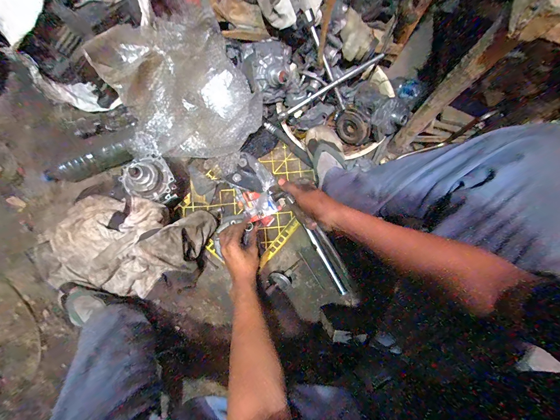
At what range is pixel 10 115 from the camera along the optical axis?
0.75 meters

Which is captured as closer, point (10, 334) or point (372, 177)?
point (372, 177)

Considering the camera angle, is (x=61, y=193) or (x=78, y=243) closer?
(x=78, y=243)

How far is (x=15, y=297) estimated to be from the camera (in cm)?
68.4

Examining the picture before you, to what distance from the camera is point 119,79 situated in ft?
2.12

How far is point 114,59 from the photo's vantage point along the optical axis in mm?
612

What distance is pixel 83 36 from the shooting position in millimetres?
635

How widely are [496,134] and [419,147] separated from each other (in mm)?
433

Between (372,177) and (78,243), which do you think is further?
(78,243)

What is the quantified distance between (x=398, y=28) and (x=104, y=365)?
1074 mm

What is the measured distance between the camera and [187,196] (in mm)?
743

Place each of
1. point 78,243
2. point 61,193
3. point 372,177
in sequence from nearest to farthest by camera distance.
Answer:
point 372,177 → point 78,243 → point 61,193

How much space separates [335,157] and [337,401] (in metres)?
0.55

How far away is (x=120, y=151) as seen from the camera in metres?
0.69

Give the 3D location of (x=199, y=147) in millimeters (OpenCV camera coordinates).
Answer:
(-240, -189, 732)

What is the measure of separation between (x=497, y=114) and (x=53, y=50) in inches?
42.51

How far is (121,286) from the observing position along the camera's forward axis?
2.089 ft

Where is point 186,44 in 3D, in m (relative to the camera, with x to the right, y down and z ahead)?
(-0.240, -0.423, 0.626)

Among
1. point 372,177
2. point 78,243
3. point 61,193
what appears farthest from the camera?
point 61,193

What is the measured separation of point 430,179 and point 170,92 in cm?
68.3

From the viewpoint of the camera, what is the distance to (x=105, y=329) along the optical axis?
0.53 metres

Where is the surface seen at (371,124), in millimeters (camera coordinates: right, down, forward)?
(254, -236, 678)

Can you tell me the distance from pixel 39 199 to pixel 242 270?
0.71 metres
